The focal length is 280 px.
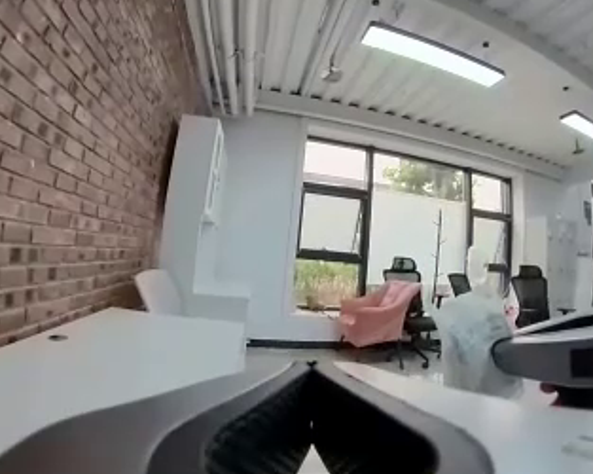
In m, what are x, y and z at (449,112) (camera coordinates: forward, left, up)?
(3.158, -1.938, 1.574)

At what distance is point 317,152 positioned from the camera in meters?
3.600

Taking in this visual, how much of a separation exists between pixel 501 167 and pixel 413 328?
318.2cm

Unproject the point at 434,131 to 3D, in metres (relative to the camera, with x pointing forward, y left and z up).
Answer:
(3.518, -1.888, 1.440)

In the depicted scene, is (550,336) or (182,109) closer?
(550,336)

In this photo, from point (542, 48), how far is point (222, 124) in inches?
126.75

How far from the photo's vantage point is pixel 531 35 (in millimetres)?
1561

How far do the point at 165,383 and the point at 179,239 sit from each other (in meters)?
1.246

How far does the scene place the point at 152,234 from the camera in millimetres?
1733

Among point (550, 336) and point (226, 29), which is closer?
point (550, 336)

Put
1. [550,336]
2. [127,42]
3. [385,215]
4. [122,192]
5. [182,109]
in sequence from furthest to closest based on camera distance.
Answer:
1. [385,215]
2. [182,109]
3. [122,192]
4. [127,42]
5. [550,336]

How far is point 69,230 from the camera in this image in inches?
33.52

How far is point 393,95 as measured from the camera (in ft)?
9.838

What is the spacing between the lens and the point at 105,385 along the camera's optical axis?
523 millimetres

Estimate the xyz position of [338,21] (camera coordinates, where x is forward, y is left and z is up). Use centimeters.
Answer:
(194.8, -32.1, 173.3)

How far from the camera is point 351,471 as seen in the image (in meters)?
0.080

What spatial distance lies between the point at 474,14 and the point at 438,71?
102.1 cm

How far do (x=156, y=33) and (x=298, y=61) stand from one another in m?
1.772

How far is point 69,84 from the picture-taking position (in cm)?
69.0

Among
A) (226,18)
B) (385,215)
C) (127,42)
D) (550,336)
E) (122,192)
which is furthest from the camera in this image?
(385,215)

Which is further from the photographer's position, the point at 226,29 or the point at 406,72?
the point at 406,72

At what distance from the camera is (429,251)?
12.413 ft

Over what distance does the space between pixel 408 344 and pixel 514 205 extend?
3091mm
